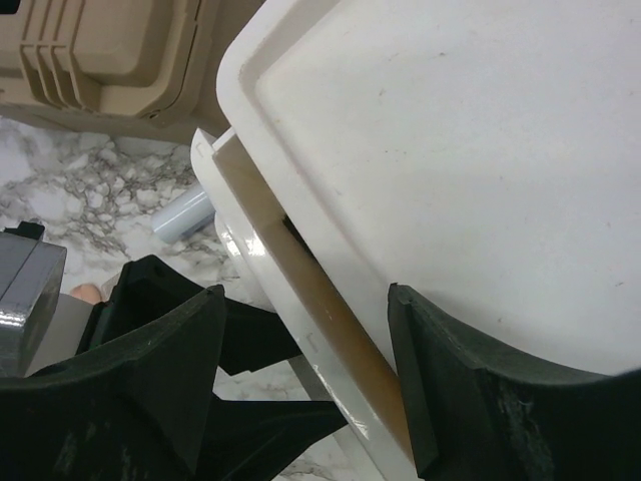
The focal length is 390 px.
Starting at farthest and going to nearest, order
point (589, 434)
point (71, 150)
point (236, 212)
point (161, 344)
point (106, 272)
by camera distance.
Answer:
1. point (71, 150)
2. point (106, 272)
3. point (236, 212)
4. point (161, 344)
5. point (589, 434)

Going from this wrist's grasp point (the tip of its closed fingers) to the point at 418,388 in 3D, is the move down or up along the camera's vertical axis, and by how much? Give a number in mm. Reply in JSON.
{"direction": "down", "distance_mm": 20}

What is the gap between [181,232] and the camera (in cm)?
46.3

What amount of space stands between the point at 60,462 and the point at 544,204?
0.159 m

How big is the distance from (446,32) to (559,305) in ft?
0.395

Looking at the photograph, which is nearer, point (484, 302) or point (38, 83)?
point (484, 302)

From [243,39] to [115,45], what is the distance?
14.1 centimetres

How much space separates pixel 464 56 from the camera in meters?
0.163

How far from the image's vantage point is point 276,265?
0.623 ft

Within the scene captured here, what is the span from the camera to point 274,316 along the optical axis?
0.770 ft

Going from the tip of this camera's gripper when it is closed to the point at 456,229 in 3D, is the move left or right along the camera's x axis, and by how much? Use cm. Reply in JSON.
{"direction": "right", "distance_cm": 5.9}

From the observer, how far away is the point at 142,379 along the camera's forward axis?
82 mm

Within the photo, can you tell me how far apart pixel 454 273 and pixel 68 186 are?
607 millimetres

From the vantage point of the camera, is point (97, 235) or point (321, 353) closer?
point (321, 353)

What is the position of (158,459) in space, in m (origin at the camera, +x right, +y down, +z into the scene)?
(-0.038, 0.050, 0.089)

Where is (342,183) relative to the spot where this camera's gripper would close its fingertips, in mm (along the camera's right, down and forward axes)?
(14, -46, 26)

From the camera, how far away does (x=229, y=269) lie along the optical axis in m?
0.468

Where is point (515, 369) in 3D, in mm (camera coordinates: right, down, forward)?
(34, 23, 70)

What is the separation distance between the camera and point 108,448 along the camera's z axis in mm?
69

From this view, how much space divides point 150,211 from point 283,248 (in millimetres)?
381

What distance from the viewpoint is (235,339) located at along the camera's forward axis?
23.4 centimetres

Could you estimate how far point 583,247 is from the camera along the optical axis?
141 mm

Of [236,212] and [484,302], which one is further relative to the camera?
[236,212]

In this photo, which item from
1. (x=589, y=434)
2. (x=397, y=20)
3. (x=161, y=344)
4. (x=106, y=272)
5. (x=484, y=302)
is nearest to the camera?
(x=589, y=434)

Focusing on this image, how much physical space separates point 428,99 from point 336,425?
6.47 inches

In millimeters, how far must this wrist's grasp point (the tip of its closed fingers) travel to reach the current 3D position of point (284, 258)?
51

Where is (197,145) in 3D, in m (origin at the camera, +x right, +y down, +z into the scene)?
(-0.069, -0.053, 0.214)
